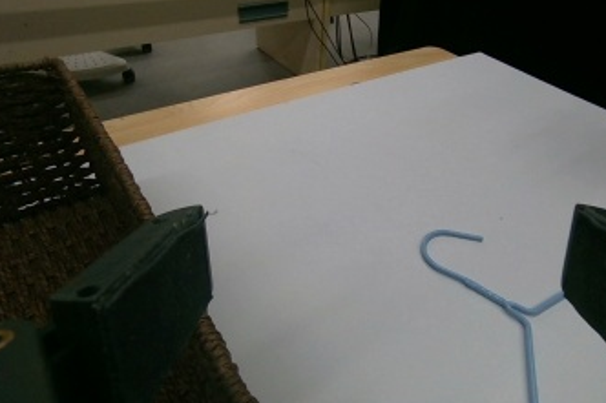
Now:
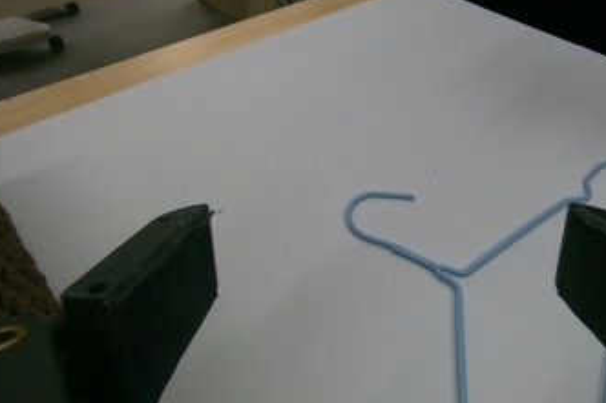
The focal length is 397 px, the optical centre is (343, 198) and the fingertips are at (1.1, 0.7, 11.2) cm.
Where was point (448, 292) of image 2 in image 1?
[517, 328]
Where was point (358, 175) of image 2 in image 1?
[431, 214]
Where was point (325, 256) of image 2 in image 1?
[404, 282]
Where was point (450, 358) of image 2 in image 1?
[522, 388]
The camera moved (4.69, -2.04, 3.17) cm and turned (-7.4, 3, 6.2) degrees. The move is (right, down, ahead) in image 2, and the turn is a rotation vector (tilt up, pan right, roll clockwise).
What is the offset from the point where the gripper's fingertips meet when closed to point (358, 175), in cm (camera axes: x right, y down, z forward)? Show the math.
Same point in image 1: (431, 214)
Lens distortion: small
Without the rotation = (431, 214) rotated by (7.4, -3, -6.2) degrees = (408, 154)
Disparity in x = 408 - 358 = 50 px
Pixels from centre = 408 - 343 = 65 px
Depth = (focal length × move right - pixels from centre × move ahead) / disparity = (397 × 4.69 - 65 × 3.17) / 50 = (1861.93 - 206.05) / 50 = 1655.88 / 50 = 33.1 cm
Right of the camera = (x - centre x) × depth / focal length = (358 - 343) × 33.1 / 397 = 1.3 cm
Down from the camera = (y - centre y) × depth / focal length = (175 - 198) × 33.1 / 397 = -1.9 cm
From the fingertips = (right, down, depth) - fingertips = (1.3, -1.9, 33.1) - (1.1, 0.7, 11.2) = (0.2, -2.6, 21.9) cm
If I closed now, would that point be between the fingertips? no
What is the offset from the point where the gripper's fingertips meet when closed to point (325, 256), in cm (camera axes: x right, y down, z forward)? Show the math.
Same point in image 1: (404, 282)
Lens distortion: small
Without the rotation = (404, 282) rotated by (7.4, -3, -6.2) degrees = (388, 224)
Disparity in x = 388 - 325 = 63 px
Pixels from centre = 388 - 343 = 45 px
Depth = (focal length × move right - pixels from centre × move ahead) / disparity = (397 × 4.69 - 45 × 3.17) / 63 = (1861.93 - 142.65) / 63 = 1719.28 / 63 = 27.3 cm
Right of the camera = (x - centre x) × depth / focal length = (325 - 343) × 27.3 / 397 = -1.2 cm
Down from the camera = (y - centre y) × depth / focal length = (256 - 198) × 27.3 / 397 = 4.0 cm
From the fingertips = (right, down, depth) - fingertips = (-1.2, 4.0, 27.3) - (1.1, 0.7, 11.2) = (-2.3, 3.3, 16.1) cm
If I closed now, would that point be between the fingertips? no
